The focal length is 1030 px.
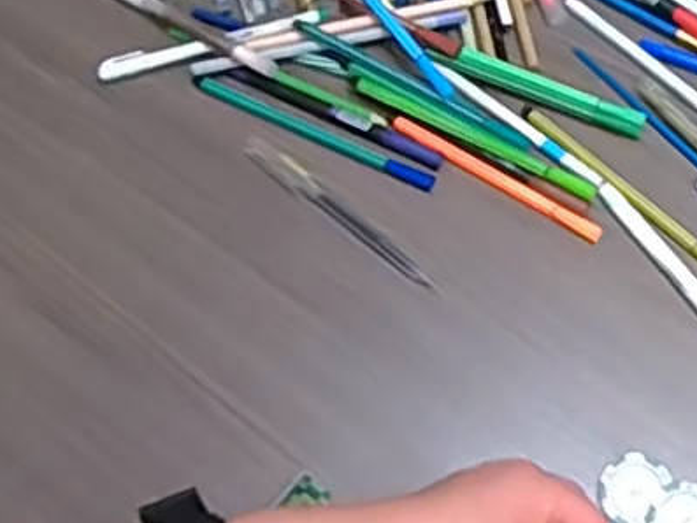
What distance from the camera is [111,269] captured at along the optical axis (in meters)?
0.607

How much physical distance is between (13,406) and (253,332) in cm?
13.1

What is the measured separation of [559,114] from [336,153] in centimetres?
13.8

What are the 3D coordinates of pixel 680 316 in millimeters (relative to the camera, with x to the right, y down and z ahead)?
(187, 31, 561)

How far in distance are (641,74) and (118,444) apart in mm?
372

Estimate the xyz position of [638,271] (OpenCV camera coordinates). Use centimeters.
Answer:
(16.6, 0.6, 57.1)

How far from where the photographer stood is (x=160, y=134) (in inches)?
24.92

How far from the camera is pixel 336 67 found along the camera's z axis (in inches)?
24.88

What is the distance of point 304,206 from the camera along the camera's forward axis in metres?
0.605

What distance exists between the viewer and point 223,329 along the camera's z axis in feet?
1.938

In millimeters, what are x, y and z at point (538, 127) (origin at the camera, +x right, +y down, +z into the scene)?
(116, -82, 614)

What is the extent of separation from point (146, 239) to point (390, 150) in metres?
0.150

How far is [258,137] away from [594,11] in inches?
8.99

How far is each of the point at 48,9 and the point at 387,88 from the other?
22.2cm

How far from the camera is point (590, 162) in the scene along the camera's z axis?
0.600 m

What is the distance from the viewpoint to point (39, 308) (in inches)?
23.75

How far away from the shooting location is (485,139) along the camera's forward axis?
61.3cm

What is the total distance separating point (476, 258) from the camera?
59.3cm
